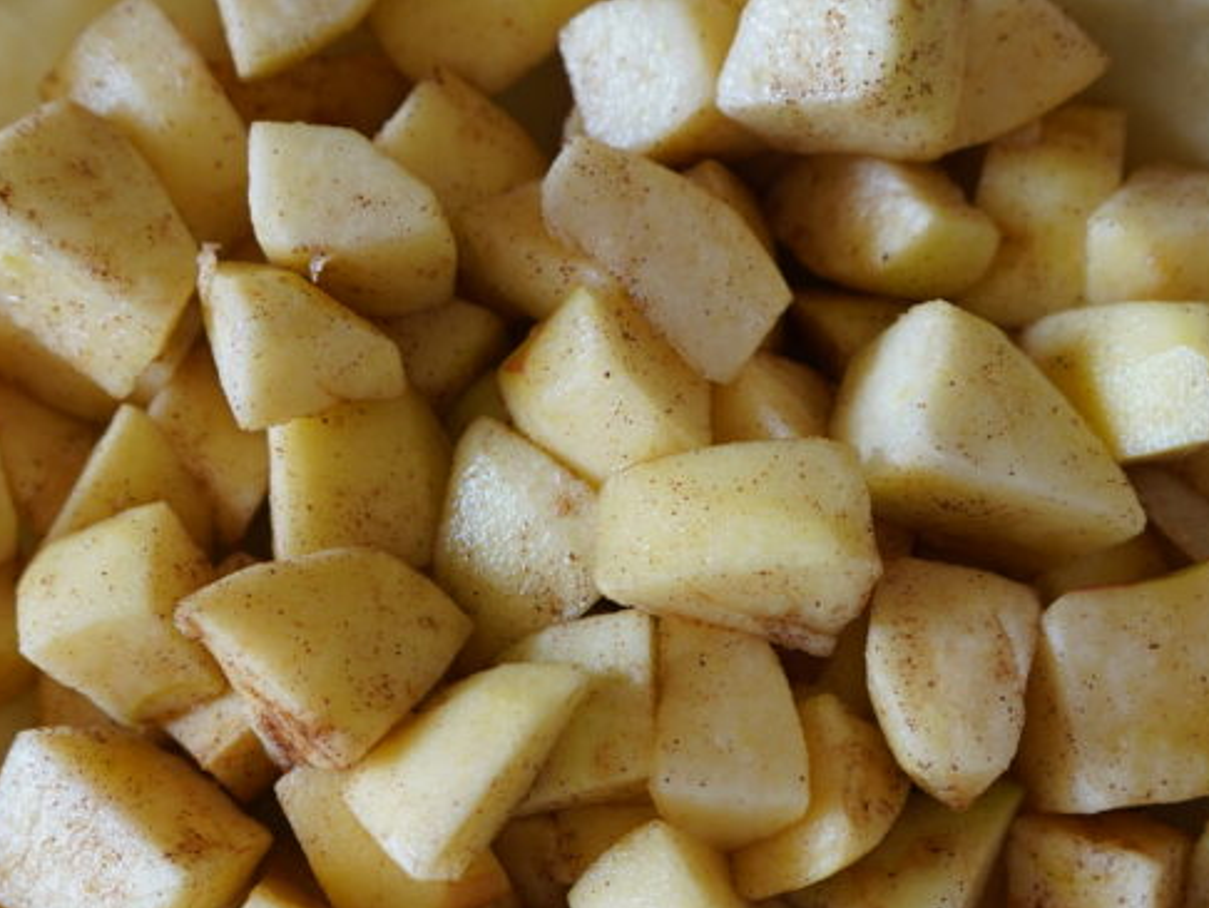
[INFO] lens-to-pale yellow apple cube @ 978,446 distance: 16.5 in
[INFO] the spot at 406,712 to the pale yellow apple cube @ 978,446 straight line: 3.0 in
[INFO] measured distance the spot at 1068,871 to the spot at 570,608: 2.8 in
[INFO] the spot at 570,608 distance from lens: 17.0 in
